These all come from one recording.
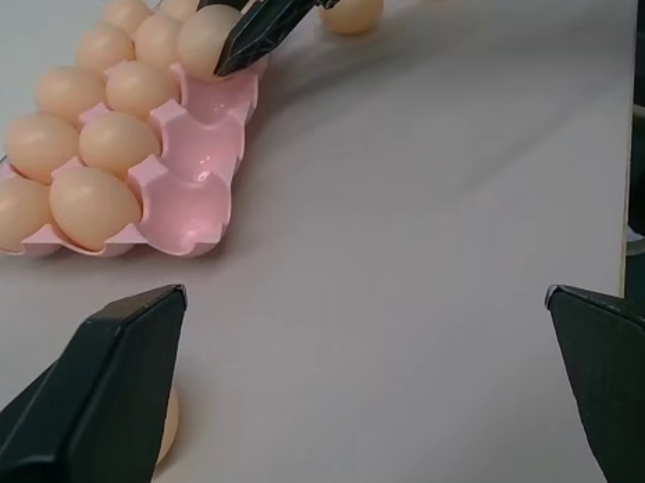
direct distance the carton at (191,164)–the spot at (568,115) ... 222 mm
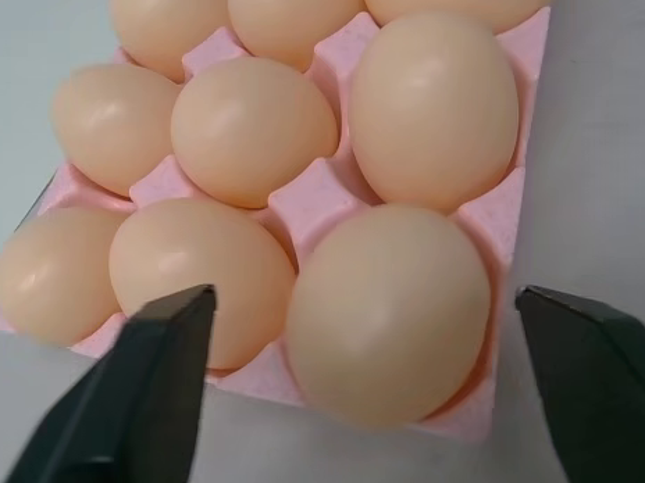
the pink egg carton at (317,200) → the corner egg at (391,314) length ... 42 mm
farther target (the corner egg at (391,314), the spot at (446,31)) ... The spot at (446,31)
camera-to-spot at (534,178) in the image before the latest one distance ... 297 mm
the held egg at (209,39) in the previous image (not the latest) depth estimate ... 335 mm
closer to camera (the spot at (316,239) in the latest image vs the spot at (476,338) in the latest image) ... The spot at (476,338) in the latest image
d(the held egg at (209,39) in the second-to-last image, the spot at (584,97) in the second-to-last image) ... 228 mm
